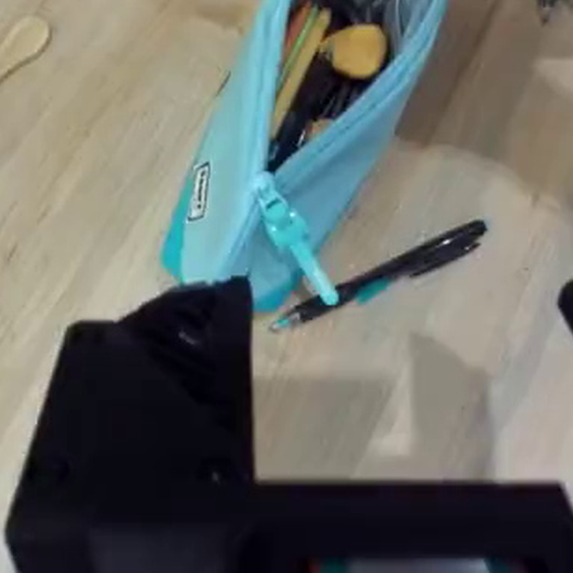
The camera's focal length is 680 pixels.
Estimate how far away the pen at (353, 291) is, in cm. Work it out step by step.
Physical span: about 14.3 cm
Endpoints: (273, 330), (486, 228)
Span in pixels = sqrt((486 - 273)^2 + (330 - 228)^2) = 236 px
Depth = focal length * physical span / span in pixels = 680 * 14.3 / 236 = 41.2 cm
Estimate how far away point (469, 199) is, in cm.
42.6
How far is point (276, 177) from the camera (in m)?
0.325
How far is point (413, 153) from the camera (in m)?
0.434
